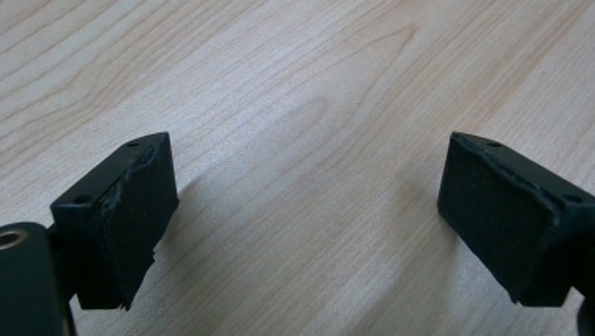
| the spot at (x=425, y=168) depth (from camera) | 4.3 inches |
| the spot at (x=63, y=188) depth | 4.0 inches |
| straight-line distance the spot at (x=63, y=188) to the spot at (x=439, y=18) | 5.7 inches |
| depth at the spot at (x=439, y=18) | 5.3 inches |
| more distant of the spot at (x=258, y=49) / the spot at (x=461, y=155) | the spot at (x=258, y=49) |
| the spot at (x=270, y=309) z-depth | 3.6 inches |
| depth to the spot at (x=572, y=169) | 4.4 inches |
